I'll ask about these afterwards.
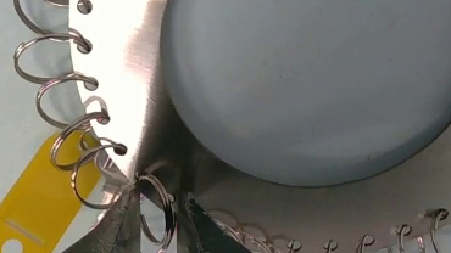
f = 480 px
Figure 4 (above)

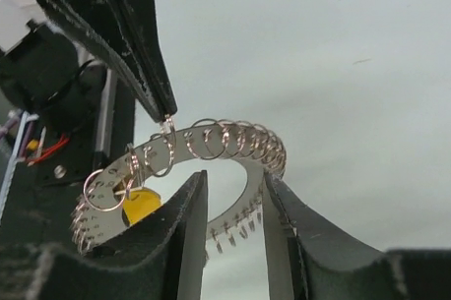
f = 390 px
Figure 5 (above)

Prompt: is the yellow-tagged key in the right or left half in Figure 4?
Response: Left

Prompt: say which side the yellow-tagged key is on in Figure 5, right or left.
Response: Left

